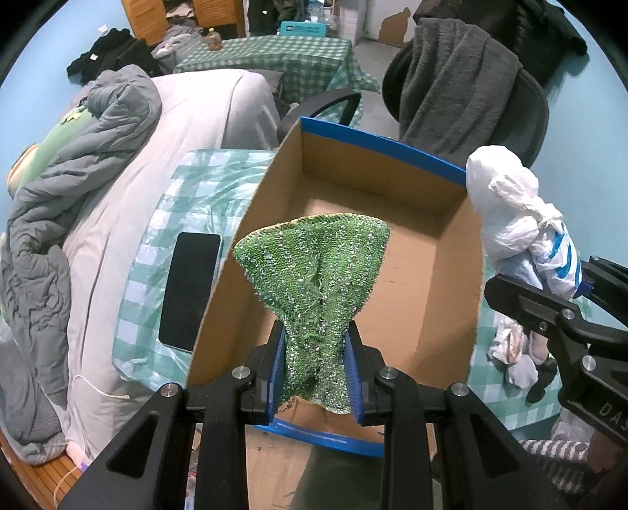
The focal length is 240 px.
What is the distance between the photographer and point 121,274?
1.783 ft

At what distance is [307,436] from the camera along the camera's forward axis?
0.502 ft

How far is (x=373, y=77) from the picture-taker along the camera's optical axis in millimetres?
1256

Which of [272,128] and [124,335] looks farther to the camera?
[272,128]

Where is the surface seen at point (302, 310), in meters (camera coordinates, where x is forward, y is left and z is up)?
(0.105, 0.005, -0.020)

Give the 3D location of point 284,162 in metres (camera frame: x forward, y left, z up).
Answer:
(0.245, 0.031, 0.111)

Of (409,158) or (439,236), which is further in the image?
(439,236)

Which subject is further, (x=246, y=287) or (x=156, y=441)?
(x=246, y=287)

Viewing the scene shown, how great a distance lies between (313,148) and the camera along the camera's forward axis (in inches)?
10.84

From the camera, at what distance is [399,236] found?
31.1 cm

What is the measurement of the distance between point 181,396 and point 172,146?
0.876 metres

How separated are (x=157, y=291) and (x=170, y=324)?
2.00 inches

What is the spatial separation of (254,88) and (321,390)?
1109 millimetres

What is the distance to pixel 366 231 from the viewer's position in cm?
11.0

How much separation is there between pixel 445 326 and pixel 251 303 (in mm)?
221

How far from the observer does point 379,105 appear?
1.332m

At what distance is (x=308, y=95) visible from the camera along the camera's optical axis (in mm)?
1226

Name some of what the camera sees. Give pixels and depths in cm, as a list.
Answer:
- glittery green knitted cloth (314, 266): 10.7 cm
- bed (130, 189): 61.7 cm
